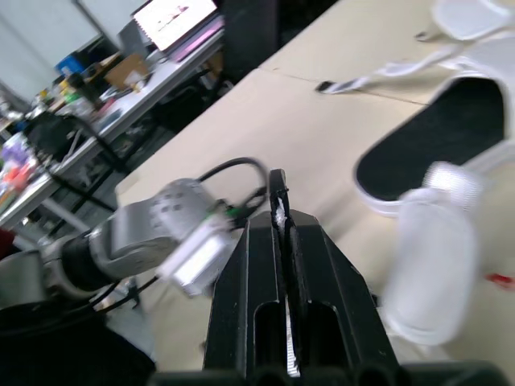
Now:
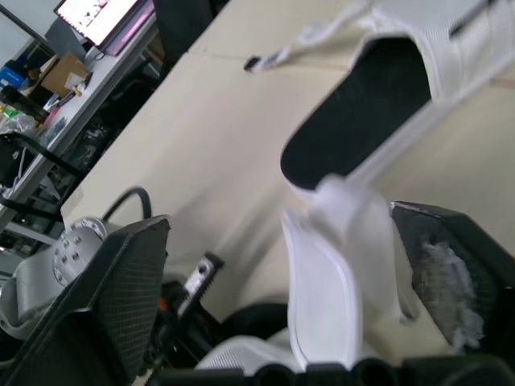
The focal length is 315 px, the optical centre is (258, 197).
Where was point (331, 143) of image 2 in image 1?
[405, 162]
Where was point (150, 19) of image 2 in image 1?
[216, 35]
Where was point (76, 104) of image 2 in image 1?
[133, 99]
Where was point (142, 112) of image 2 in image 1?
[206, 114]
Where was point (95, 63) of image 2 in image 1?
[156, 65]
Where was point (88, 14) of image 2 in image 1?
[160, 21]
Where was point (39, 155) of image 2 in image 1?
[91, 139]
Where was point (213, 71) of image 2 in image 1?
[283, 88]
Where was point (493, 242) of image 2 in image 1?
on the gripper
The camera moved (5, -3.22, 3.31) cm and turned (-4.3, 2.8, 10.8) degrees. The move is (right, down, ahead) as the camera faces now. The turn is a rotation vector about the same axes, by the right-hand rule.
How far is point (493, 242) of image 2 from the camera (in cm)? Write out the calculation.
Same point in image 1: it moves with the camera, so can't triangulate
Estimated depth ~ 6.7 cm
